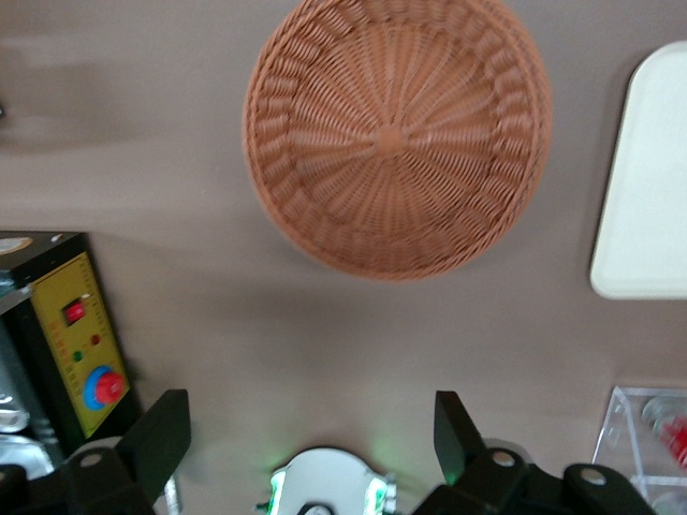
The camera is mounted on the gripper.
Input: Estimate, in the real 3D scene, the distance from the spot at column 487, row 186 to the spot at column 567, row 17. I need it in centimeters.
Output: 16.7 cm
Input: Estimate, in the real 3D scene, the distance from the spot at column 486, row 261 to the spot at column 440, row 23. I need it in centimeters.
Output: 26.2 cm
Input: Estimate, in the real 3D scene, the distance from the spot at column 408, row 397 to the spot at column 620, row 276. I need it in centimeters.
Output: 31.5 cm
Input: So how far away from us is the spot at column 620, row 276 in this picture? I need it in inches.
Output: 19.1 in
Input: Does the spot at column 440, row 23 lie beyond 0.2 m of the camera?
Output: yes
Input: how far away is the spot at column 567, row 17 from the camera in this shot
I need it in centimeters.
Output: 38.7 cm
